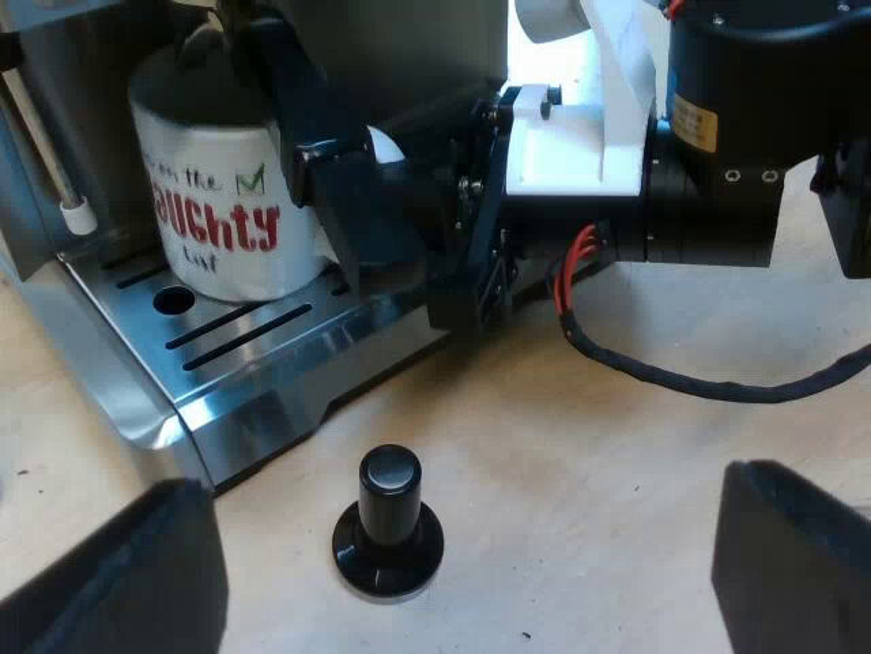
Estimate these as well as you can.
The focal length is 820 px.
Query: distance the black-knob tamper at <388, 538> and the white mug at <240, 244>
Result: 143 millimeters
Query: How broad is the black-knob tamper?
Result: 46 millimeters
Query: Could you estimate how far the drip tray is from the camera?
Result: 367 millimeters
Query: How far away does the white mug sit from the point where this was shot?
Result: 363 millimeters
